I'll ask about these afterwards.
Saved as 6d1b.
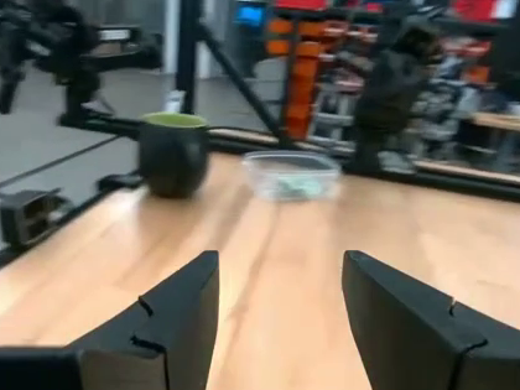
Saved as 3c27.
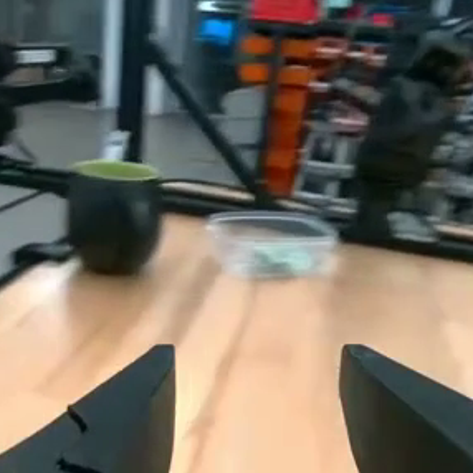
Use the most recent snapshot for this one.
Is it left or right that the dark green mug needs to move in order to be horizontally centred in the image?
right
